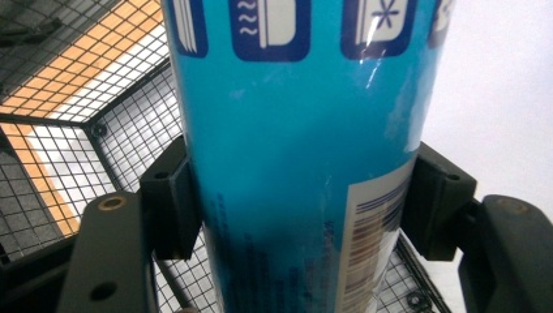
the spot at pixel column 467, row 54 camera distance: 23.4 centimeters.
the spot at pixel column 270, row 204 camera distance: 6.6 centimeters.
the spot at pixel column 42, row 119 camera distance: 28.0 centimeters.
